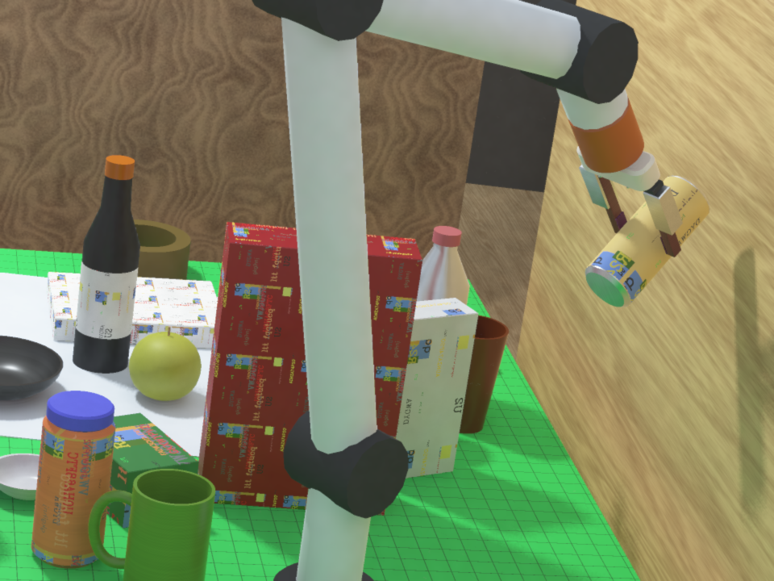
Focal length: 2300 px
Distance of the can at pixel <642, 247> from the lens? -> The camera is 2.15 metres from the can at pixel <642, 247>.
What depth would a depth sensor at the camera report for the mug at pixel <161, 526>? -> Its depth is about 1.96 metres.
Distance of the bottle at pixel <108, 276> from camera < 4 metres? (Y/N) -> Y.
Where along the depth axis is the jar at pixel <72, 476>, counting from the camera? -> About 2.01 metres from the camera.
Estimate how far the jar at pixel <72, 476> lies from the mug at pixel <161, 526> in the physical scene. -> Best guess: 0.11 metres.
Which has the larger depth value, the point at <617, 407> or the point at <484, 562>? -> Looks like the point at <617, 407>.
